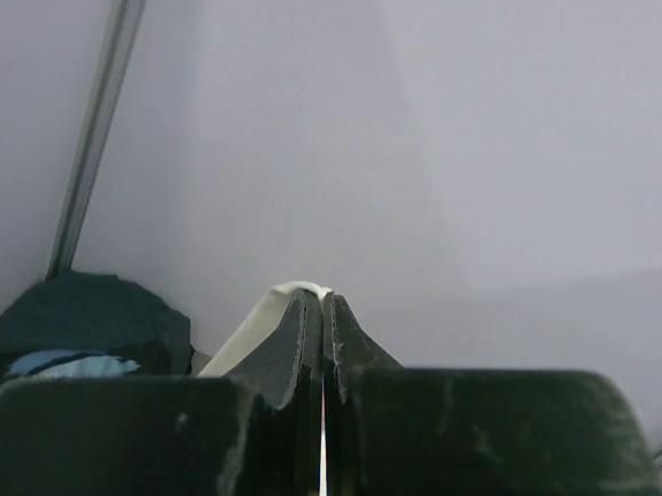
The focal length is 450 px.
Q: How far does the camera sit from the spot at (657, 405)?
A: about 84.6 cm
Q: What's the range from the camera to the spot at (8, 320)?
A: about 66.0 cm
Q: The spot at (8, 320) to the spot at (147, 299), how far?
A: about 19.7 cm
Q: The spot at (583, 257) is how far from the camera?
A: about 69.7 cm
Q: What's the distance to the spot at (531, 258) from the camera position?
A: about 70.7 cm
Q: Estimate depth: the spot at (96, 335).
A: about 66.3 cm
